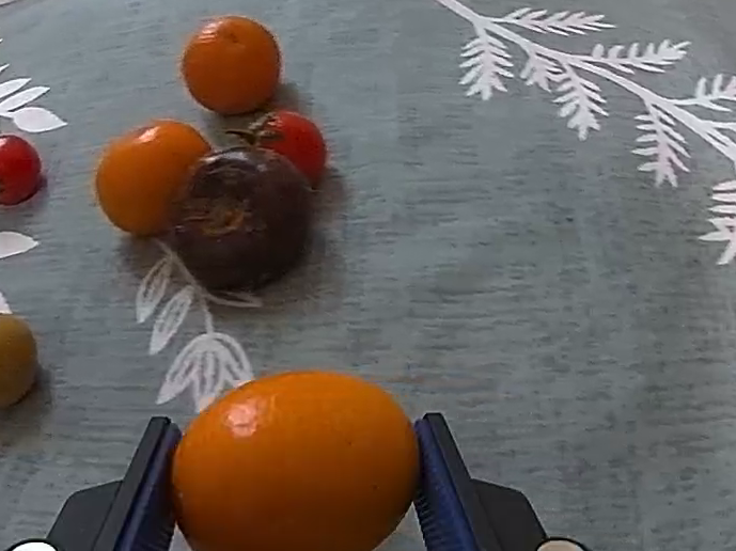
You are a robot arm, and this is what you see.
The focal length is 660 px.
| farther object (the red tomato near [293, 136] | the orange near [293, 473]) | the red tomato |
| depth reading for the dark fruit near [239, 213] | 0.19 m |
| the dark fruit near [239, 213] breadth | 0.04 m |
